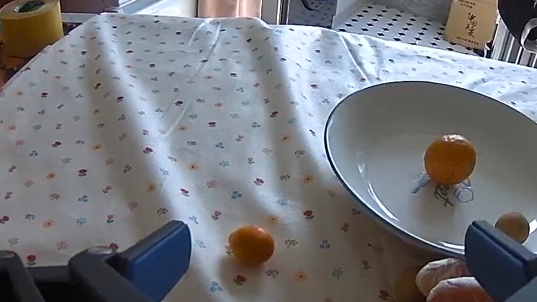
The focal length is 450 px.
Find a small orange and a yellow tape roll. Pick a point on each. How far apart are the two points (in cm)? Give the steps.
Small orange: at (450, 156), depth ≈ 32.2 cm
Yellow tape roll: at (31, 22), depth ≈ 41.9 cm
Difference across the image ≈ 44.7 cm
Depth difference = 41.9 − 32.2 = 9.7 cm
Total distance = √(difference across the image² + depth difference²) = √(44.7² + 9.7²) = 45.7 cm
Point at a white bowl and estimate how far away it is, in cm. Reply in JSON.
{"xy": [380, 131], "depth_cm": 37.4}
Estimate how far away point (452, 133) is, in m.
0.395
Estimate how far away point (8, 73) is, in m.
0.399
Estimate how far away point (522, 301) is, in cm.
7.4
